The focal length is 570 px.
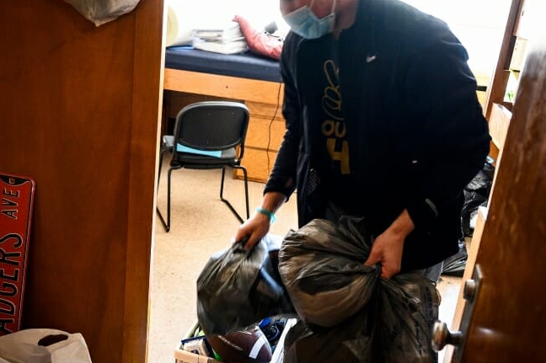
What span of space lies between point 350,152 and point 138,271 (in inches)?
26.6

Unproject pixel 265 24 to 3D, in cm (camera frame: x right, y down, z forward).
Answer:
(-6, -130, 475)

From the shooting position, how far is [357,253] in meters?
1.29

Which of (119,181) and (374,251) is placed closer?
(374,251)

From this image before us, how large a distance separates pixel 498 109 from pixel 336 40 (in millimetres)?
967

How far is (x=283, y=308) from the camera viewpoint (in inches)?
56.1

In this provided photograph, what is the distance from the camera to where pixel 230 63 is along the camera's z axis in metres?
4.04

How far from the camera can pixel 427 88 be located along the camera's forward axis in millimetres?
1247

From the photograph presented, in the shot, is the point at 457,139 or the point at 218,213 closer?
the point at 457,139

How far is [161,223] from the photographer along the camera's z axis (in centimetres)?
334

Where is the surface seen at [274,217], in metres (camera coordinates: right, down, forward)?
(0.00, 0.10, 1.55)

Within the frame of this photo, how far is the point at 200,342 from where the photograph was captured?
6.33 ft

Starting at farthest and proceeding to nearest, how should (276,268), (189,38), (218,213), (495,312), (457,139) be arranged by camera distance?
(189,38) > (218,213) > (276,268) > (457,139) > (495,312)

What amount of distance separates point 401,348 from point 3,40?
123 cm

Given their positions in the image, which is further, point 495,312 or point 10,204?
point 10,204

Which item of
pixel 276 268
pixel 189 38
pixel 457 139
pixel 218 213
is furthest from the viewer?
pixel 189 38

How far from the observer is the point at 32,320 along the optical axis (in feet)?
5.63

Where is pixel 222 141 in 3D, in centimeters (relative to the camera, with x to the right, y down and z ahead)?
(-28, -23, 319)

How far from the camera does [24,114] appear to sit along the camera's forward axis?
1521 millimetres

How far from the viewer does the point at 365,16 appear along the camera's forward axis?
131 cm

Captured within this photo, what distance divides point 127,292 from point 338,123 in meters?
0.76

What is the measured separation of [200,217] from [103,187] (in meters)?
1.97

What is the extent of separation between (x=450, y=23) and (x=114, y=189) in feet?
12.4
